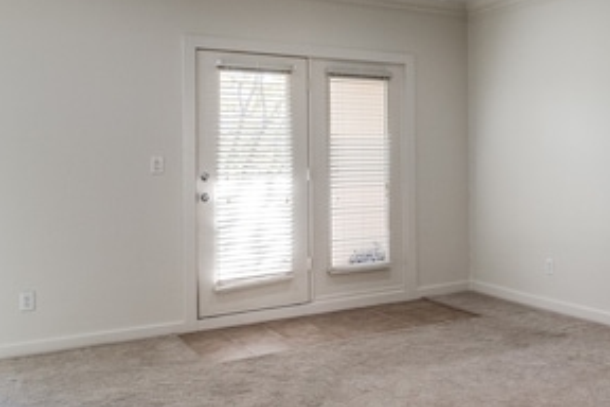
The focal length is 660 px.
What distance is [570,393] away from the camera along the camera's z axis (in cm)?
333

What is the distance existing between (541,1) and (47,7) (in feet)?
12.0

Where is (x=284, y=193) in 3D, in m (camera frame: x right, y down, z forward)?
(-0.13, -0.08, 5.37)

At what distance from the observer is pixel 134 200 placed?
4.94 metres

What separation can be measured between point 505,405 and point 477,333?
1385mm

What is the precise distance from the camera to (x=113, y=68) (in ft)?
15.9

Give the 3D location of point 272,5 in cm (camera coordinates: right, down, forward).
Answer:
(-23, -157, 528)

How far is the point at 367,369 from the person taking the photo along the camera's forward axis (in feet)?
13.0

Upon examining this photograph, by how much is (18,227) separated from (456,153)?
356 cm

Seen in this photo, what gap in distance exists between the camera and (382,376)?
3.82m

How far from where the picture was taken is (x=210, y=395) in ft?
12.1

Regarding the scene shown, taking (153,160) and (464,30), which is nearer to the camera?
(153,160)

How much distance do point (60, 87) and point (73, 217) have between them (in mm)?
871

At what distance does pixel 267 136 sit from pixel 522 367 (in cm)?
264

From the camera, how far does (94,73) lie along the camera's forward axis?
189 inches

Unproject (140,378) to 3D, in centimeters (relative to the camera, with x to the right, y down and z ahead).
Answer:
(-91, 100, 406)

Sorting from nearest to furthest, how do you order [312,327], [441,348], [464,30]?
[441,348] → [312,327] → [464,30]

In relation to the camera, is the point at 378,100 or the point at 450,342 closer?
the point at 450,342

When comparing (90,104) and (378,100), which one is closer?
(90,104)

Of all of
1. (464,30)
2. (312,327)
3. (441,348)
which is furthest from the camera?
(464,30)

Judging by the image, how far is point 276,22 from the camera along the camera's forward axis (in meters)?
5.29

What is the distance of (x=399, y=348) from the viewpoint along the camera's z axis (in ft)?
14.3

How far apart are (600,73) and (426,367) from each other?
2.53 m
